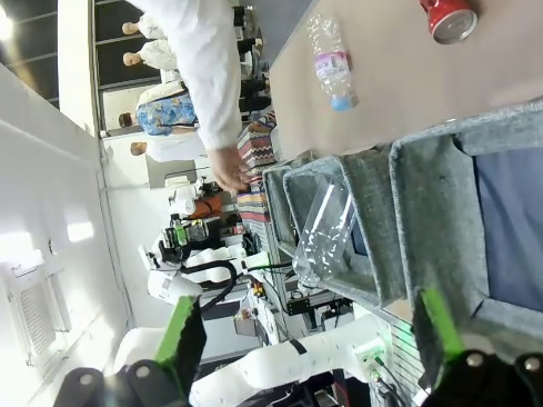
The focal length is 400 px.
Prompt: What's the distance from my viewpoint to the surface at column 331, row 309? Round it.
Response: 276 cm.

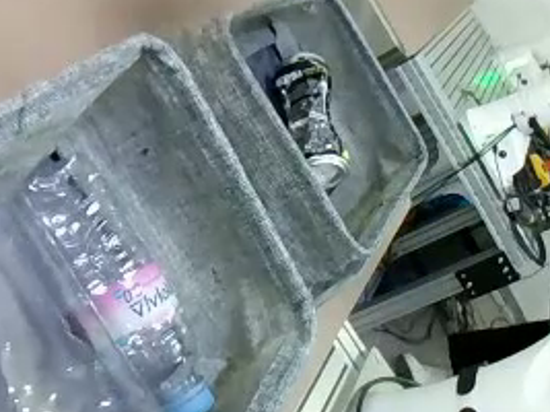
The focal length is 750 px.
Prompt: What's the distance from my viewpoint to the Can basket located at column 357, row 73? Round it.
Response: 79 cm.

